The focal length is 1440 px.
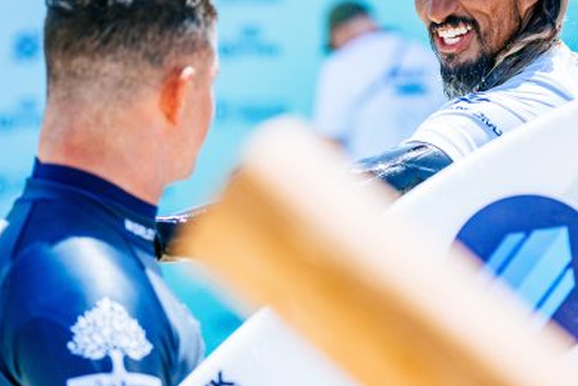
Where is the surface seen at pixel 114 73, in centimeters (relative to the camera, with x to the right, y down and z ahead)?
(-21, -14, 172)

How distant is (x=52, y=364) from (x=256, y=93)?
463 centimetres

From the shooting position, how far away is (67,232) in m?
1.64

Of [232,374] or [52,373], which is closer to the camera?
[52,373]

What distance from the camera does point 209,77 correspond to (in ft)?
5.85

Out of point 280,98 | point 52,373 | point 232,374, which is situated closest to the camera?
point 52,373

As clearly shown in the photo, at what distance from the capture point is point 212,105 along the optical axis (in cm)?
179

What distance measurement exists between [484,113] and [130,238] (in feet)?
3.45

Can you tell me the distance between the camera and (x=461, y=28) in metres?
2.92

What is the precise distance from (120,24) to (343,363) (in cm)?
94

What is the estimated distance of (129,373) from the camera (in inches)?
60.2

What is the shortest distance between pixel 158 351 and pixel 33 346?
0.14 meters

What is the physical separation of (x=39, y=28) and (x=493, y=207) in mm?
4363

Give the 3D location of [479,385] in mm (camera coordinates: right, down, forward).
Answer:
(112, 113, 841)

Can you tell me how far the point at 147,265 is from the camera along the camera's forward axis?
5.68ft

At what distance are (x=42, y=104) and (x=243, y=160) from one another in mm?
5631

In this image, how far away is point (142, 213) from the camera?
5.78 feet

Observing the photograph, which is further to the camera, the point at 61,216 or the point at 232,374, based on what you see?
the point at 232,374

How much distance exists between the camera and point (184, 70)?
1.74m

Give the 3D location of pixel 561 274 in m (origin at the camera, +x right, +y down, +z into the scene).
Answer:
(0.44, 0.13, 2.33)

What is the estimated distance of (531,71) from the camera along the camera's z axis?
8.93 feet

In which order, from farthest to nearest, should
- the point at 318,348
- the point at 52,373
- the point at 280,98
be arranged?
the point at 280,98 > the point at 52,373 > the point at 318,348

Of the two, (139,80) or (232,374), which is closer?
(139,80)
